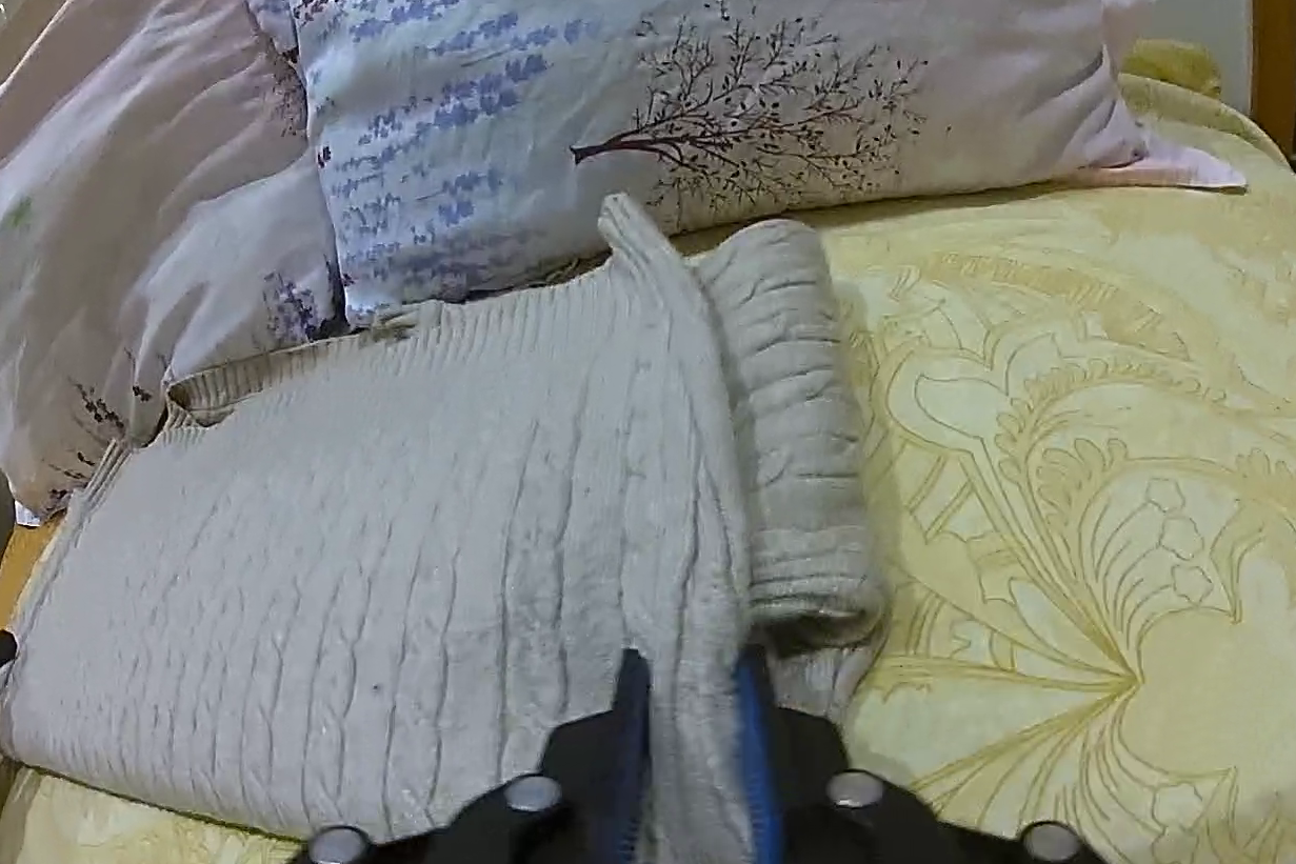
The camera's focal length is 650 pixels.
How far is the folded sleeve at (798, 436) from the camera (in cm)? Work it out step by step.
Real span ≈ 3.0 cm
Opposite edges: (739, 447), (861, 425)
Span in the image = √((861 − 739)² + (447 − 425)²) = 124 px
Distance = focal length × real span / span in the image = 650 × 3.0 / 124 = 15.7 cm
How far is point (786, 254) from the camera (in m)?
0.186
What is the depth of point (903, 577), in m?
0.146
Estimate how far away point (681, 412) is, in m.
0.156
